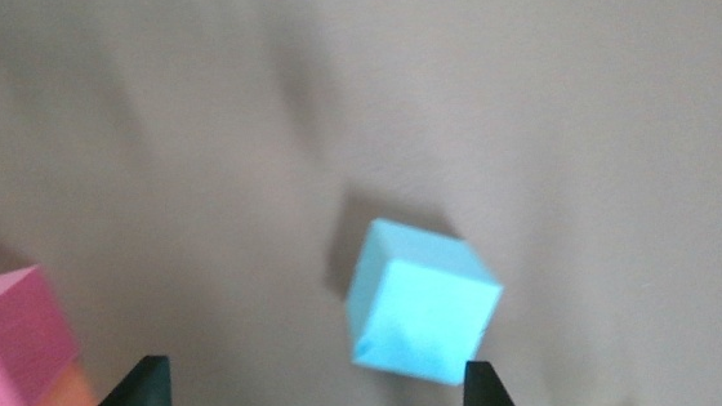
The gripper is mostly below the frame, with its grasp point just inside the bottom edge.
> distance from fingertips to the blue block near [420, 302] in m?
~0.085 metres.
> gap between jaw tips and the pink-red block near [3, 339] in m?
~0.183 metres.
